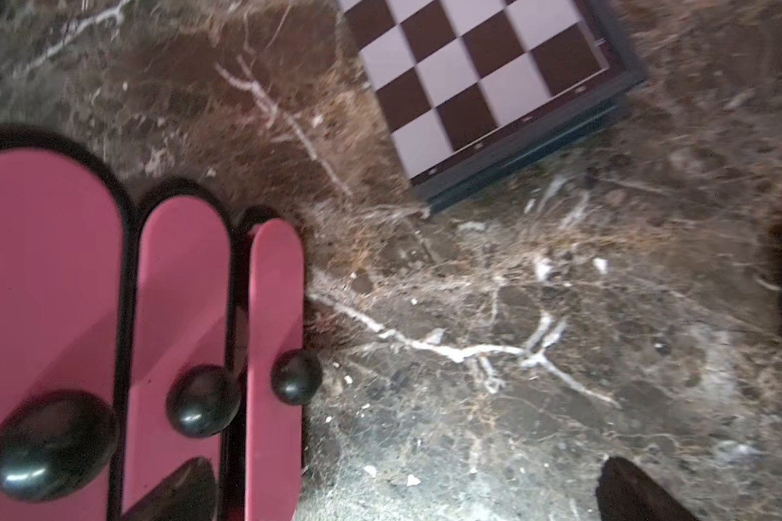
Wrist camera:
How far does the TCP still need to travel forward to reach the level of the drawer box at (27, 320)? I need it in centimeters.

~3.9 centimeters

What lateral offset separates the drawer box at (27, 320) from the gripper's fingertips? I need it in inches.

Left: 4.8 inches

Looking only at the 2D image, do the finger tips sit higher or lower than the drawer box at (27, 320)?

Lower

